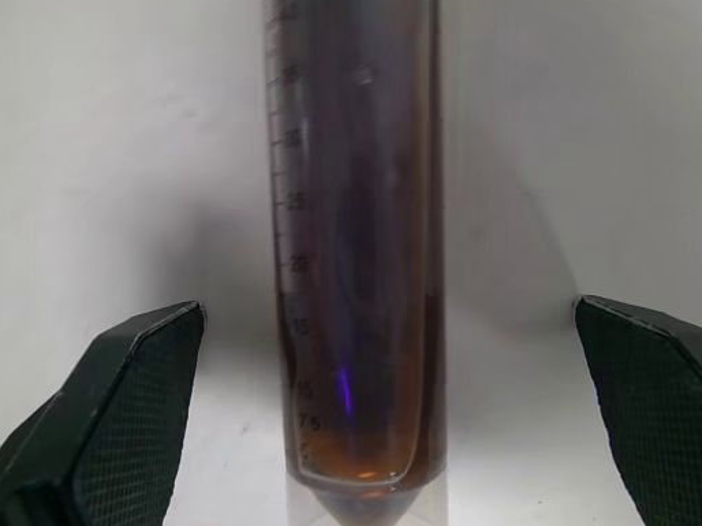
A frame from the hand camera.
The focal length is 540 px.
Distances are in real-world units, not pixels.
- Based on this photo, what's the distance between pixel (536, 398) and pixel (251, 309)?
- Approximately 56 millimeters
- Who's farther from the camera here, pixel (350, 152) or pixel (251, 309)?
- Pixel (251, 309)
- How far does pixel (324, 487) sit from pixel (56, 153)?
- Approximately 78 millimeters
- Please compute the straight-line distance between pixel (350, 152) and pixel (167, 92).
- Approximately 44 millimeters
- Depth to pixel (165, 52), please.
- Approximately 99 millimeters
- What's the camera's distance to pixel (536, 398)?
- Approximately 102 millimeters
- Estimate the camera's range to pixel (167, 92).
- Approximately 100 millimeters
